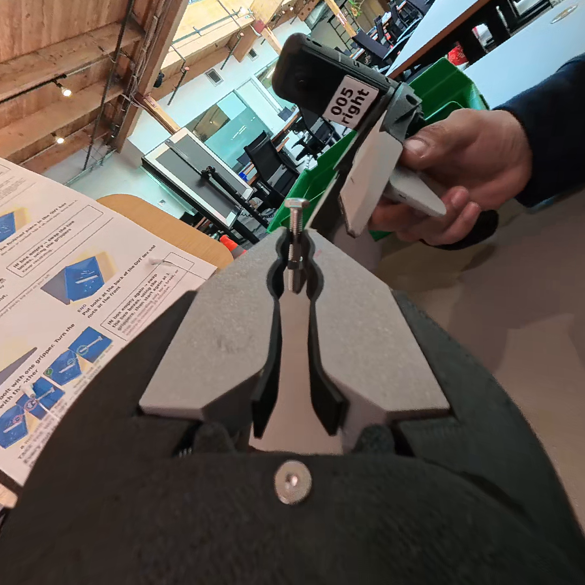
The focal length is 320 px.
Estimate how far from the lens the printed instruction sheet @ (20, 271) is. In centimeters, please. 40
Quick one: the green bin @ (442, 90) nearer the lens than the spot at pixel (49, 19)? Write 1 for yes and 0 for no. 1
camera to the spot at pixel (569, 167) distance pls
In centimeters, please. 22
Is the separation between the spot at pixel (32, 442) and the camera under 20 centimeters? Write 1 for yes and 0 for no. 0
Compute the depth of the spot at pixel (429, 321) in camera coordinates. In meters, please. 0.09
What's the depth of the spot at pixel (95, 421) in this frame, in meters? 0.07
